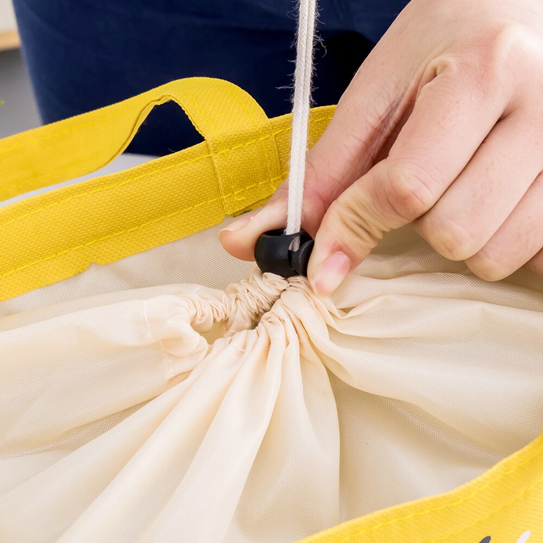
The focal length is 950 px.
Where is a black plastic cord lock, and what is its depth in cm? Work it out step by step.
Position in the image: (283, 253)
Opposite edges: (254, 252), (310, 253)
Apparent span = sqrt((310 - 254)^2 + (253 - 252)^2) = 56 px
Physical span ≈ 1.8 cm
Depth = focal length * physical span / apparent span = 950 * 1.8 / 56 = 30.5 cm
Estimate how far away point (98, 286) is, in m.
0.340
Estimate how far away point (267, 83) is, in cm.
44.9
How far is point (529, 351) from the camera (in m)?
0.311
